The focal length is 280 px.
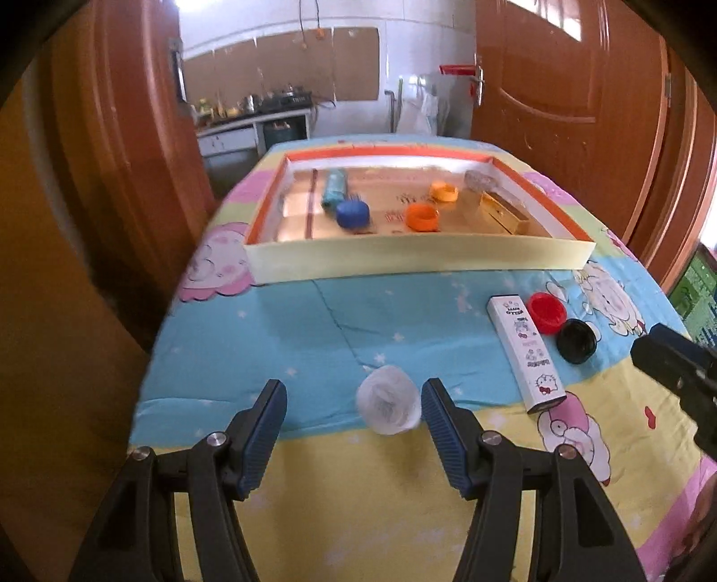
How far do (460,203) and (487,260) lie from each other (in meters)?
0.109

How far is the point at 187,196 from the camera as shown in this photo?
22.2 centimetres

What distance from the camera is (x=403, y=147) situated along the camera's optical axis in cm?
31.6

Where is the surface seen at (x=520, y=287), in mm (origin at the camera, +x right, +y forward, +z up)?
(123, 180, 19)

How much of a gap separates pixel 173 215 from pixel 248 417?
0.221 meters

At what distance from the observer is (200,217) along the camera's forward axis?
0.250 metres

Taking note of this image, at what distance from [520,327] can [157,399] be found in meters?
0.220

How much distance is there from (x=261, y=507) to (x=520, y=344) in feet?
0.512

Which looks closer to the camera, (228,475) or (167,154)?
(228,475)

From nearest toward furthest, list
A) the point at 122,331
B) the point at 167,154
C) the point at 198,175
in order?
the point at 122,331, the point at 167,154, the point at 198,175

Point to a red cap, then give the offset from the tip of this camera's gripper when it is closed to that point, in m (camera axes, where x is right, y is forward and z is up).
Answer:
(546,312), offset (0.128, 0.023, 0.035)

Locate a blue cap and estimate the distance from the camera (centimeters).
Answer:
(353, 214), 22.2 centimeters

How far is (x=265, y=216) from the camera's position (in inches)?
8.38

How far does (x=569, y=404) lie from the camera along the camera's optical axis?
0.381 ft

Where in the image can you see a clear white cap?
[389,406]

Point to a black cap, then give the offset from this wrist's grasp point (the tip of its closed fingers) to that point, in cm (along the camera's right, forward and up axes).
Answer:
[577,340], offset (14.2, 0.3, 1.7)

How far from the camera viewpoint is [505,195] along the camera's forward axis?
248 mm

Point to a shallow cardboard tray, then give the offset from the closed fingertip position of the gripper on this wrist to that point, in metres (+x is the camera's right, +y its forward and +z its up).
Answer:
(417, 260), offset (0.042, 0.050, 0.070)

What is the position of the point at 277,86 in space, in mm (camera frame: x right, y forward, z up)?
(-582, 1455, 1679)

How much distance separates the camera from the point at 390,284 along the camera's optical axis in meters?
0.181

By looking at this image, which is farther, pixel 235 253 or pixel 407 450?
pixel 235 253

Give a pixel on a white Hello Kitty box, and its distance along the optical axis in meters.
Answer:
[524,353], 0.132 meters

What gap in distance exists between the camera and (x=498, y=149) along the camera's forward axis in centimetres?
50.8
